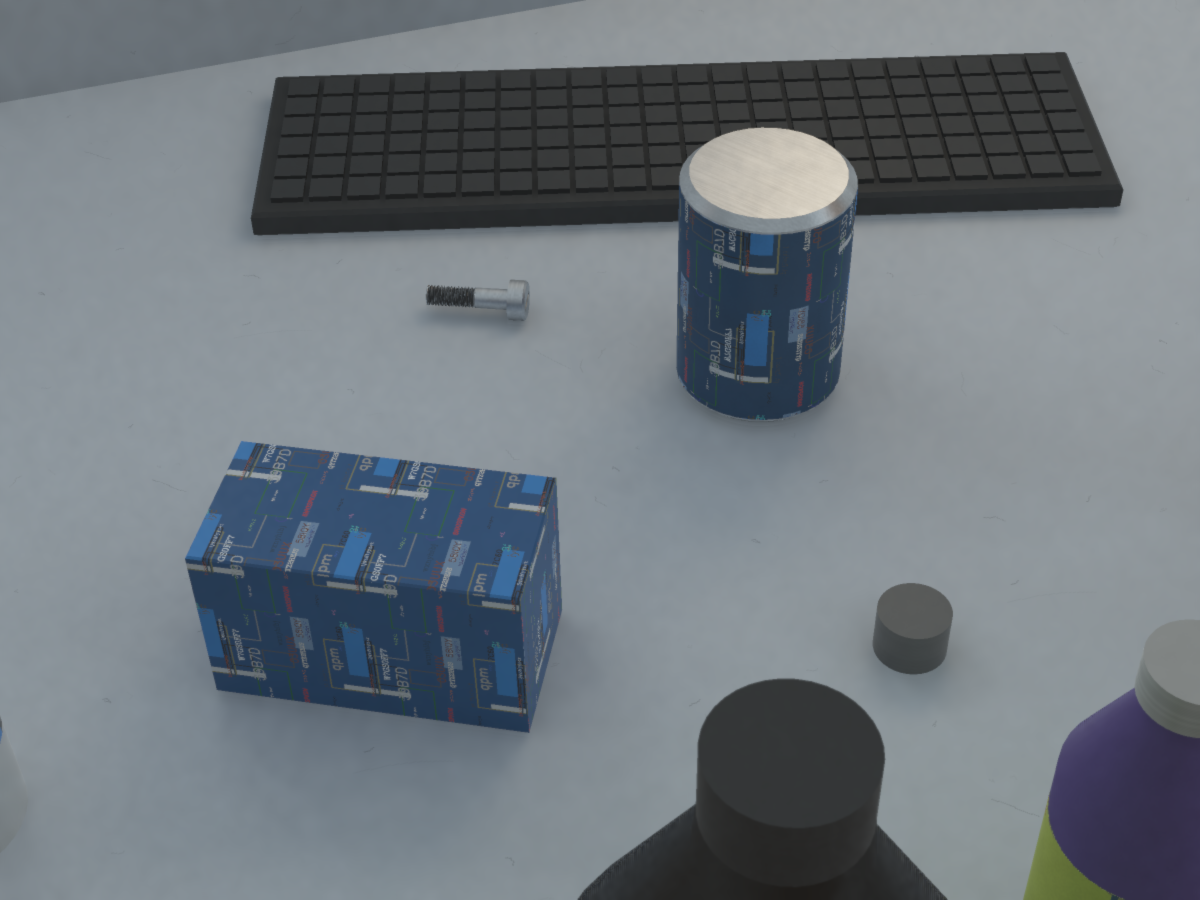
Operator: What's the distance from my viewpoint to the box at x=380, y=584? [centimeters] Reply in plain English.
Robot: The depth is 65.0 cm.
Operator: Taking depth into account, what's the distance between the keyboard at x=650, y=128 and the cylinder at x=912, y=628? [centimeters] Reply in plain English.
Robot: Straight line: 36.2 cm.
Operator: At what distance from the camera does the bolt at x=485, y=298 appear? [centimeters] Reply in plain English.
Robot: The bolt at x=485, y=298 sits about 86.5 cm away.
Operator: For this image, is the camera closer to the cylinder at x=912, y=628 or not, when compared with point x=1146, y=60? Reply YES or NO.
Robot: YES
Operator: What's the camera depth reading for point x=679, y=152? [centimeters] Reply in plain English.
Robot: I'd estimate 94.3 cm.
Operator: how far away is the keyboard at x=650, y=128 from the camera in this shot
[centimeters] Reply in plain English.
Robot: 96.0 cm.
